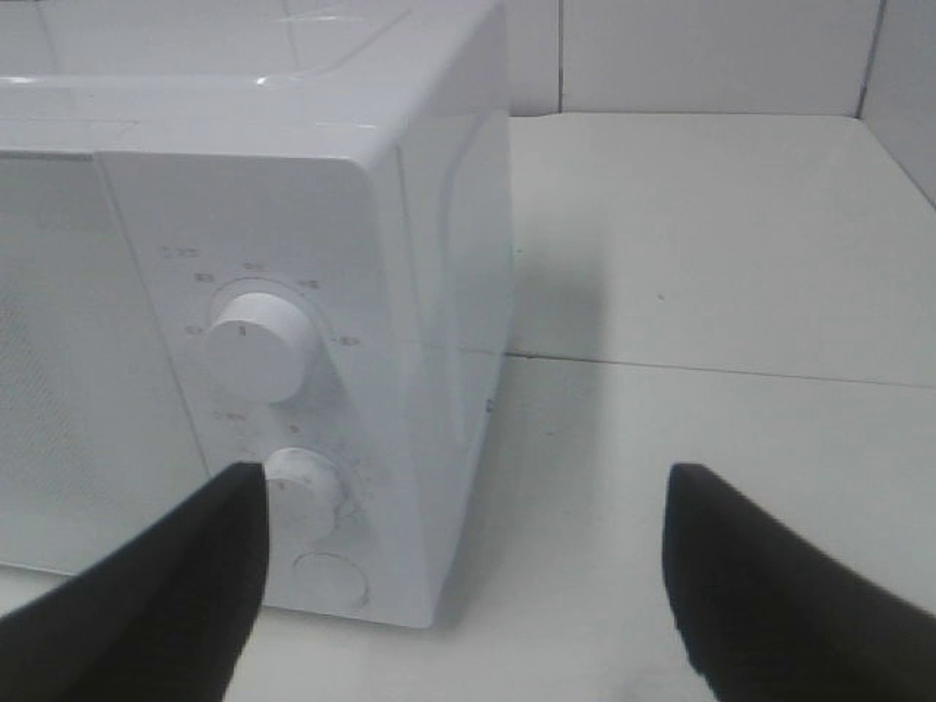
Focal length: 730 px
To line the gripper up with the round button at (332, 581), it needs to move 6 centimetres left.
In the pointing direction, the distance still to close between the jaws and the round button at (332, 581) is 18 centimetres.
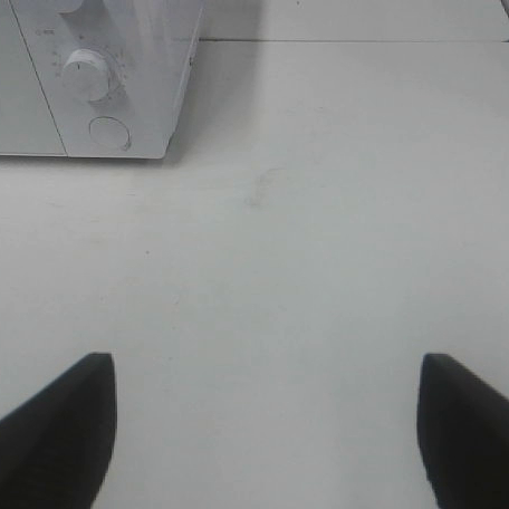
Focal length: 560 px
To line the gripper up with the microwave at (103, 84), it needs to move 12 centimetres left.
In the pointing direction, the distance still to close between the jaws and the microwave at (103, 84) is 36 centimetres.
